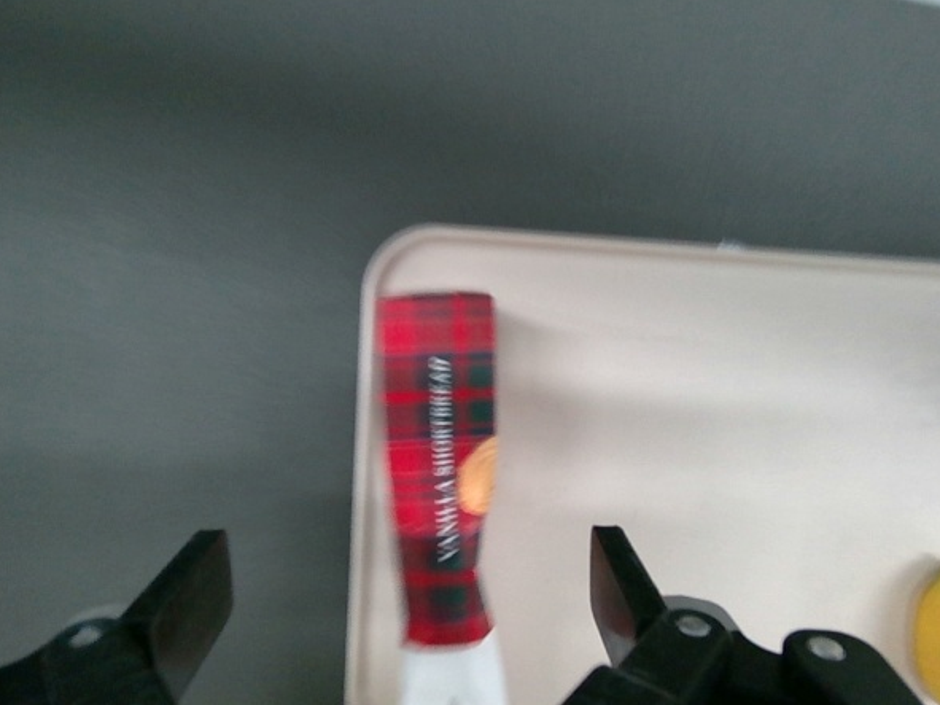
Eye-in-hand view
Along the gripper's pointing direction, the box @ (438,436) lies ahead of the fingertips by 1.7 in.
